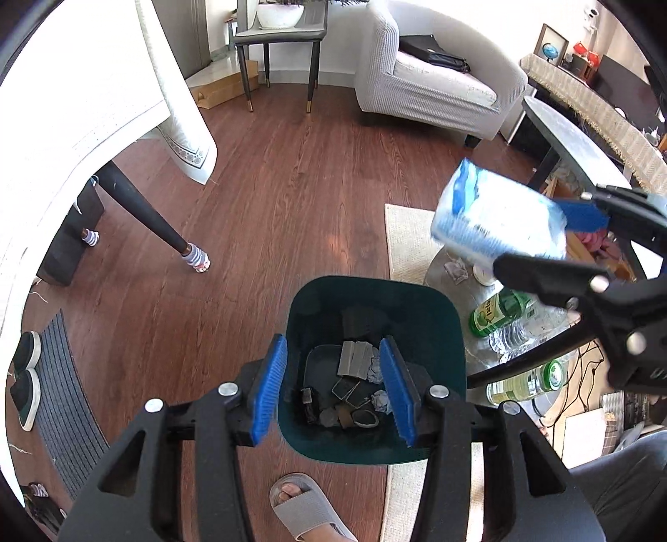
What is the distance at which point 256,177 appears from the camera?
2.619 feet

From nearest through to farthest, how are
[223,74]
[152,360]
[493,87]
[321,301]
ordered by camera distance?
[321,301]
[152,360]
[493,87]
[223,74]

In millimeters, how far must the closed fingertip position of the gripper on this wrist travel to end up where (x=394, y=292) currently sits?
228

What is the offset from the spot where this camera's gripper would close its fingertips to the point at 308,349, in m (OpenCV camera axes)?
(-0.048, 0.117, 0.388)

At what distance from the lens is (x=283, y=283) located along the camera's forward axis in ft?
2.040

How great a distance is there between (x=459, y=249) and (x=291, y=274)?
55.5cm

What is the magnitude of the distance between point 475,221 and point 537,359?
0.287 meters

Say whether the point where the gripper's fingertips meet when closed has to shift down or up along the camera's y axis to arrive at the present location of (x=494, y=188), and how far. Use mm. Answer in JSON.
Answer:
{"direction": "up", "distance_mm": 77}

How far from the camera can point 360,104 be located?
0.907 m

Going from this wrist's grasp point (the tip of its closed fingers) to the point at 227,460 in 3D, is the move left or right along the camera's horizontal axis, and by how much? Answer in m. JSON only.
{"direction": "left", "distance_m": 0.025}

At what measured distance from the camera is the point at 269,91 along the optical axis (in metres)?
1.194

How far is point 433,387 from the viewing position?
2.99 inches

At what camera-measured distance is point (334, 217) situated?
73.6cm

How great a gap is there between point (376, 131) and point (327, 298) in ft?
3.160

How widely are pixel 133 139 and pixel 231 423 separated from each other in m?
0.321

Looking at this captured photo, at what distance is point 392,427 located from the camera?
42.3cm

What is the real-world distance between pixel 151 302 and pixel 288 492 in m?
0.566

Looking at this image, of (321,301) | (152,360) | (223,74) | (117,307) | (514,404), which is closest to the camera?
(514,404)

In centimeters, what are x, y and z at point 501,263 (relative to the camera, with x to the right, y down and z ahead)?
(7.0, -0.5, 8.8)

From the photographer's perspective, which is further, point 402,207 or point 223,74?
point 223,74

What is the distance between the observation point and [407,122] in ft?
3.593

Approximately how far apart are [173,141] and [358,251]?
0.519m

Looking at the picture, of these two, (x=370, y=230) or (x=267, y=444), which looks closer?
(x=267, y=444)

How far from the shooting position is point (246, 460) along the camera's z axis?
1.370ft

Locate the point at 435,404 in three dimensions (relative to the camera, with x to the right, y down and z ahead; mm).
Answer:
(33, 40, 69)

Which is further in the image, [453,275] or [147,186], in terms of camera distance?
[147,186]

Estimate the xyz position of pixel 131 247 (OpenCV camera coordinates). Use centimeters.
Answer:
(-63.8, -9.3, 63.4)
